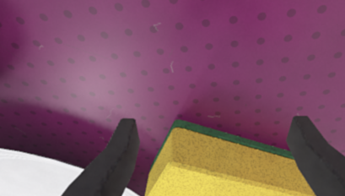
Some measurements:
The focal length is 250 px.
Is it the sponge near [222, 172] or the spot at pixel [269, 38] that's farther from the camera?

sponge near [222, 172]

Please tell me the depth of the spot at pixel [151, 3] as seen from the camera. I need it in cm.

11.4

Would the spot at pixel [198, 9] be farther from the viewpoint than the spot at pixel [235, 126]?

No.

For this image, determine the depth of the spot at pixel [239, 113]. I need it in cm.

15.5

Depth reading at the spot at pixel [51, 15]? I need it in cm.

12.5

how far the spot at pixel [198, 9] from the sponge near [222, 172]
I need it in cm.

9.3

